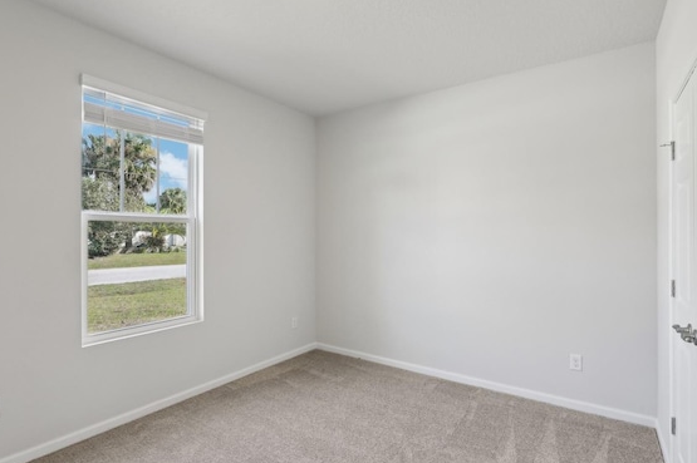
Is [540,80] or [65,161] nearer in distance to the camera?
[65,161]

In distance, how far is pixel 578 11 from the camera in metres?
2.29

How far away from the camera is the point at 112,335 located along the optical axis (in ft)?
8.75

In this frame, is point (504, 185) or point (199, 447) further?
point (504, 185)

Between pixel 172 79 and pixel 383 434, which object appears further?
pixel 172 79

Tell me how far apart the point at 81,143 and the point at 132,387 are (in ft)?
5.54

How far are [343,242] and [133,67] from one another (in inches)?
96.0

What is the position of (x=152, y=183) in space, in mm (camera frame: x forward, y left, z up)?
(2949, 1500, 367)

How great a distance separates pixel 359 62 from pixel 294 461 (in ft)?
9.22

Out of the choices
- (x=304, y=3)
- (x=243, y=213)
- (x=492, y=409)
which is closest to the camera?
(x=304, y=3)

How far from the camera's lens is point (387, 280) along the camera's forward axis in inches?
152

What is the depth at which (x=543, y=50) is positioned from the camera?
2761 mm

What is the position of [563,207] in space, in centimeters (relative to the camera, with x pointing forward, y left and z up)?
(290, -165, 18)

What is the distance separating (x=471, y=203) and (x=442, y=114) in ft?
2.87

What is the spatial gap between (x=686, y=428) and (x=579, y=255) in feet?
4.44

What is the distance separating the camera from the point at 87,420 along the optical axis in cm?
247

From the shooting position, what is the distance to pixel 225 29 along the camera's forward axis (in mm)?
2526

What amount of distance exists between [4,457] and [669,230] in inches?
153

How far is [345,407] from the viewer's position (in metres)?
2.89

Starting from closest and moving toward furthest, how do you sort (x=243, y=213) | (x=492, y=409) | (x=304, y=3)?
1. (x=304, y=3)
2. (x=492, y=409)
3. (x=243, y=213)

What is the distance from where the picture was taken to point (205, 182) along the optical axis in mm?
3201

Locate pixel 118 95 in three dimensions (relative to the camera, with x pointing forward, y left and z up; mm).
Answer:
(2632, 1566, 927)

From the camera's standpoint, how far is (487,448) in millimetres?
2314
